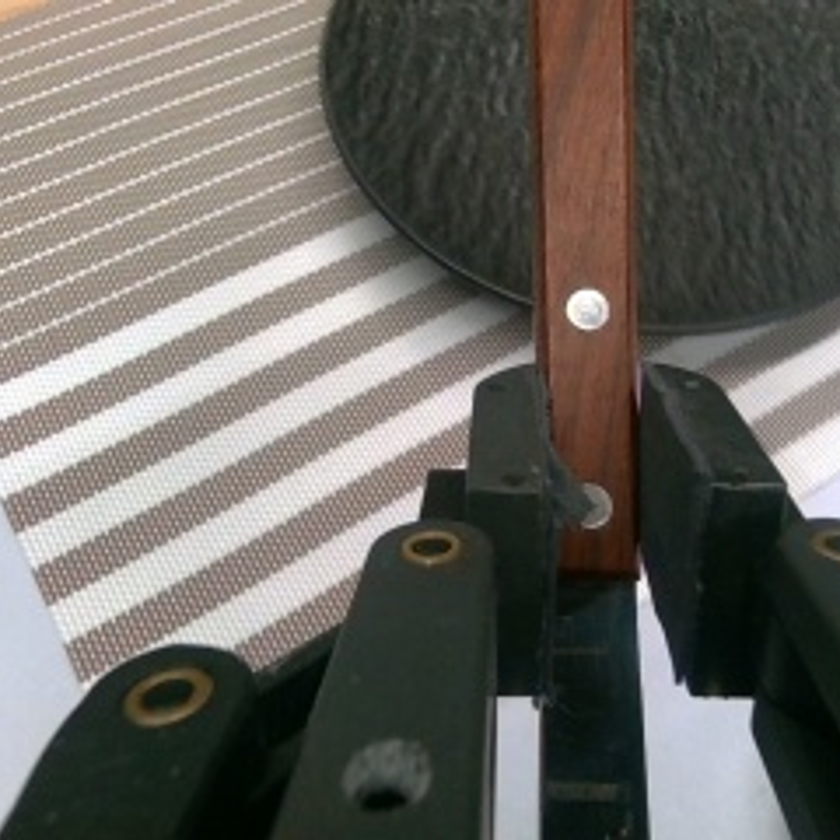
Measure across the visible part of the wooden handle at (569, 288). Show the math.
Real size ≈ 1.2 cm
Opposite edges: (536, 289), (630, 288)
Size in pixels = √((630 − 536)² + (289 − 288)²) = 94 px
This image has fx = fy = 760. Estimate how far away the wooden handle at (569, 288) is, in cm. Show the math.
Depth = focal length × real size ÷ size in pixels = 760 × 1.2 ÷ 94 = 9.7 cm
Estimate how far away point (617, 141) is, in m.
0.101
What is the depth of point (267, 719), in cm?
6.3
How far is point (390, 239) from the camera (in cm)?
24.5
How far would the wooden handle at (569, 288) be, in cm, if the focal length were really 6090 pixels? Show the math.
Depth = focal length × real size ÷ size in pixels = 6090 × 1.2 ÷ 94 = 77.7 cm
